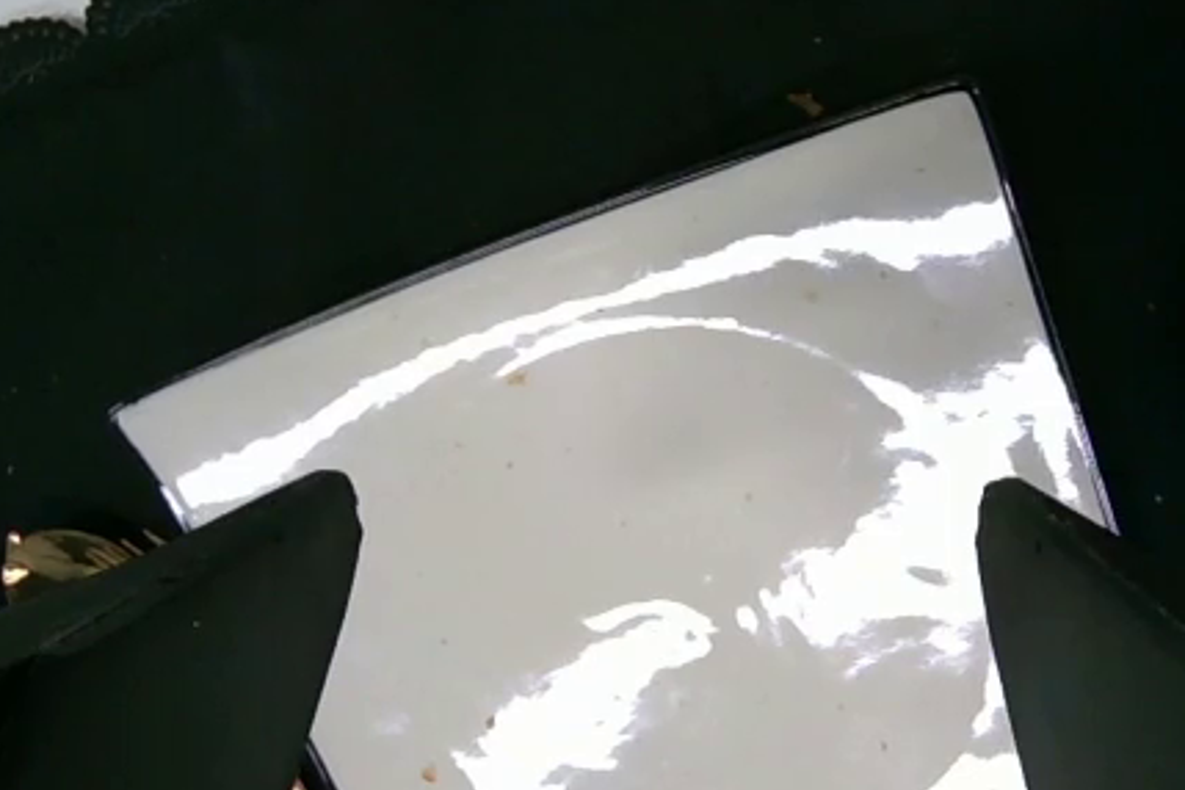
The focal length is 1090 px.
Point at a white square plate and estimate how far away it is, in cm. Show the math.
Pixel: (664, 736)
Edge pixels: (319, 748), (1088, 470)
Span in pixels = sqrt((1088 - 319)^2 + (748 - 470)^2) = 818 px
Real span: about 20.9 cm
Depth = focal length * real span / span in pixels = 1090 * 20.9 / 818 = 27.8 cm
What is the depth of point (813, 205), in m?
0.240
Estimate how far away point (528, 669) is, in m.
0.280
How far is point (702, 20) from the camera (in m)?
0.246
